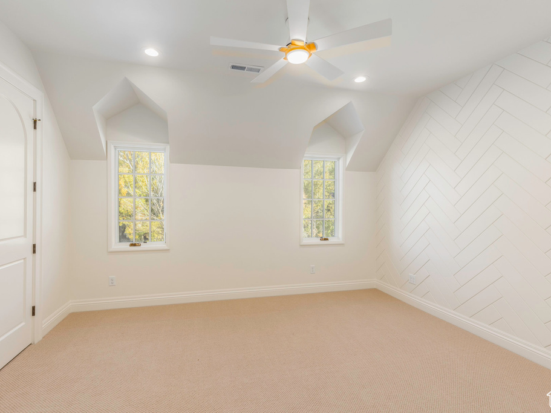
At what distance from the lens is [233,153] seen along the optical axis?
3514 millimetres

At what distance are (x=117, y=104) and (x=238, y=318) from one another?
2.89 m

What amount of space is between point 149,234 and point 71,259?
90 centimetres

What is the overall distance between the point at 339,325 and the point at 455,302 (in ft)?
4.33

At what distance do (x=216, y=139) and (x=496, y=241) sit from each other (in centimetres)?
322

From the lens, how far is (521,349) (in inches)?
94.3

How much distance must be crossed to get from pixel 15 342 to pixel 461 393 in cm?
351

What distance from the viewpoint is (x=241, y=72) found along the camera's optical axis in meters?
2.71

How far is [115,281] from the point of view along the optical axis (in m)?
3.18

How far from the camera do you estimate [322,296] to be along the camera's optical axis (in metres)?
3.80

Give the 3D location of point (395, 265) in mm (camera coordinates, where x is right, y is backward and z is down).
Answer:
(1721, -3850, 848)

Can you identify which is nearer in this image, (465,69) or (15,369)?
(15,369)

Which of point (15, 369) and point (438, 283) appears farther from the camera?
point (438, 283)

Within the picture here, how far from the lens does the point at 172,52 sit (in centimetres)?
237

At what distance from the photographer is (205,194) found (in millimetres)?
3538

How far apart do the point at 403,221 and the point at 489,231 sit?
107cm

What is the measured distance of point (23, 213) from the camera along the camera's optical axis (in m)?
2.20

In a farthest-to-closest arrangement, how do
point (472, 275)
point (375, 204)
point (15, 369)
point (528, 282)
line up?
point (375, 204) → point (472, 275) → point (528, 282) → point (15, 369)

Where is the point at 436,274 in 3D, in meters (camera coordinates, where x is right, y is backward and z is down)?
(1.92, -3.20, 0.82)

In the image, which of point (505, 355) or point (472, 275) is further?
point (472, 275)

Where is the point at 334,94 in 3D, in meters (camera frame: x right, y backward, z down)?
(0.72, -3.22, -1.37)

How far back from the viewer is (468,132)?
2900mm

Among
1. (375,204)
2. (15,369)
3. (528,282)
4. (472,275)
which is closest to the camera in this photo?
(15,369)
